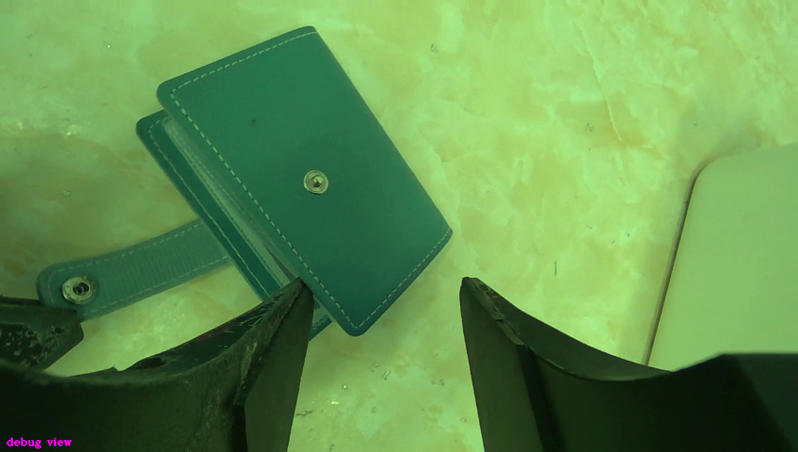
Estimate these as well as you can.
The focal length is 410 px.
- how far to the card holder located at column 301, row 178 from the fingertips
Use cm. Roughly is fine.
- 5 cm
